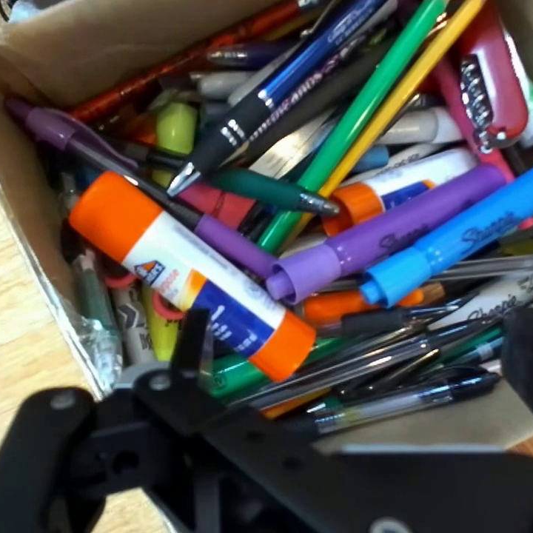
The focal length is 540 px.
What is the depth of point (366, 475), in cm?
8.4
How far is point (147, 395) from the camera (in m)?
0.110
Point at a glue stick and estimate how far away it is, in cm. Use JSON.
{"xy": [194, 278], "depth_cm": 20.3}
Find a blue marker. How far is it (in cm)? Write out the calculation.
Pixel: (483, 222)
Edge pixels: (472, 206), (494, 240)
Apparent size = √((494 - 472)² + (240 - 206)²) = 40 px
Real size ≈ 1.7 cm
Distance = focal length × real size / apparent size = 540 × 1.7 / 40 = 22.9 cm
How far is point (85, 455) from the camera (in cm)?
10.4
